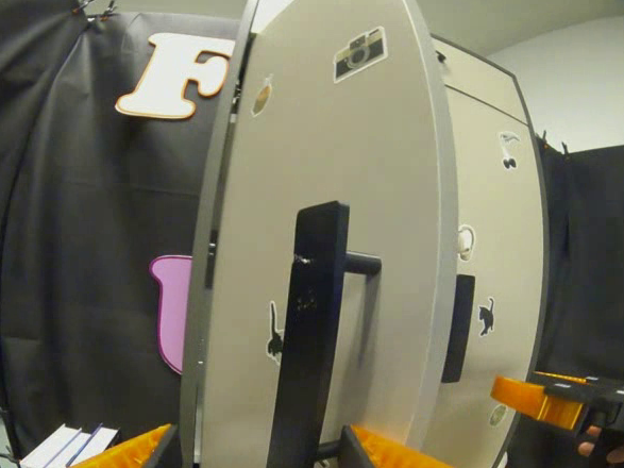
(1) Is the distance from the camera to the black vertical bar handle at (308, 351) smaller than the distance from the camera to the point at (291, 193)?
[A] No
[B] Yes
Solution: B
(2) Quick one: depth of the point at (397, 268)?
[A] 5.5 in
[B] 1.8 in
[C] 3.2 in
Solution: A
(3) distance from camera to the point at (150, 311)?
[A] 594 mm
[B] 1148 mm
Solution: A
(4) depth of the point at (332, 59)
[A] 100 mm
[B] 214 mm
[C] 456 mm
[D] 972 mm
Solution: B
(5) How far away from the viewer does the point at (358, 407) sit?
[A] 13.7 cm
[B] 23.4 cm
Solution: A
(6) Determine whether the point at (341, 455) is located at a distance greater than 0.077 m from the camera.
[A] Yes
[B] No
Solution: A
